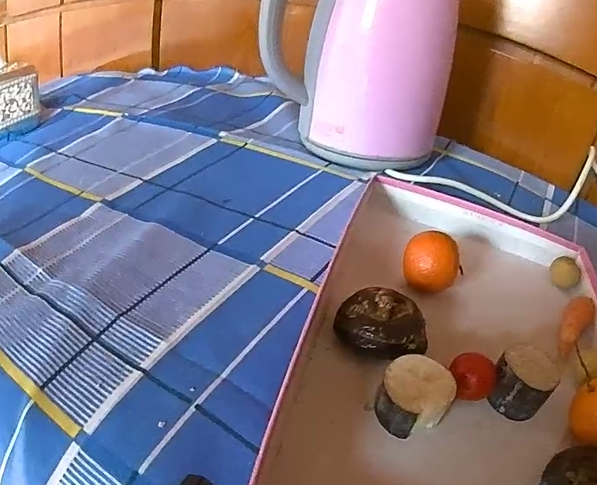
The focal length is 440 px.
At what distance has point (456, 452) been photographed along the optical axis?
0.573 feet

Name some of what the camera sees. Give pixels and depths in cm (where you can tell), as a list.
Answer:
- pink-rimmed shallow box (300,386)
- pink kettle (371,43): 36.1 cm
- red fruit (471,375): 19.0 cm
- carrot (577,323): 24.4 cm

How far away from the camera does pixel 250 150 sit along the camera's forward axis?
445 mm

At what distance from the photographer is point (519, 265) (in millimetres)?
312

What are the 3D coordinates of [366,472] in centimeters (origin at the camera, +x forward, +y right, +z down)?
(16.5, 2.8, 9.8)

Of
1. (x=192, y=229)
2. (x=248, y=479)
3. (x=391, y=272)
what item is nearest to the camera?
(x=248, y=479)

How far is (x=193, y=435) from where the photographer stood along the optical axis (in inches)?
6.93

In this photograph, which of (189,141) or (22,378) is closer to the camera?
(22,378)

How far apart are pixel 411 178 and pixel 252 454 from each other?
310 millimetres

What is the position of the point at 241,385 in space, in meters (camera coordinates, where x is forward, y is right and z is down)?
(0.202, -0.029, 0.068)

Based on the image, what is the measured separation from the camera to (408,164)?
425 millimetres

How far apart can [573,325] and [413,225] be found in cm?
14.5

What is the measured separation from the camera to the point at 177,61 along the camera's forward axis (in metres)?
0.757

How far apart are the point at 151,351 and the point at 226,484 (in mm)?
86

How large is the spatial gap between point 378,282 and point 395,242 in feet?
0.172

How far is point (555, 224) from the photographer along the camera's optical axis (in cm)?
39.6

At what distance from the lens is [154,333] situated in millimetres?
227

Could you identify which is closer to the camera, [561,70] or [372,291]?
[372,291]
